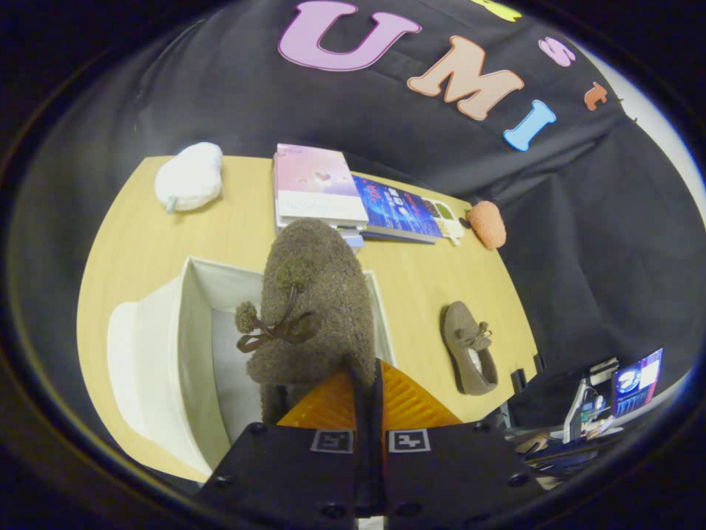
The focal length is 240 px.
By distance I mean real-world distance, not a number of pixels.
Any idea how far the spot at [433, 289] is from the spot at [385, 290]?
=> 0.135 m
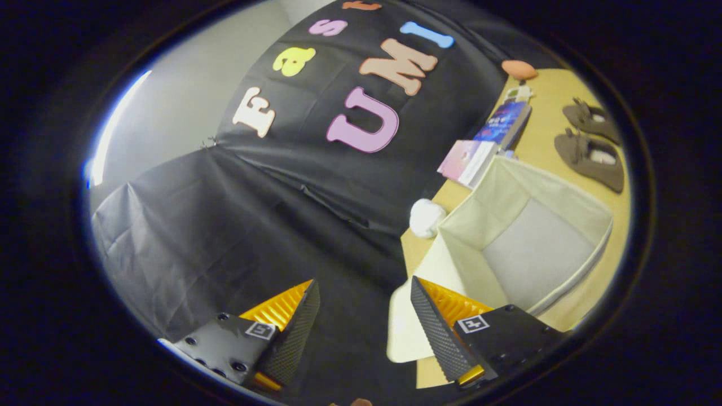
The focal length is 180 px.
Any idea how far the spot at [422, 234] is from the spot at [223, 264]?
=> 0.725 m
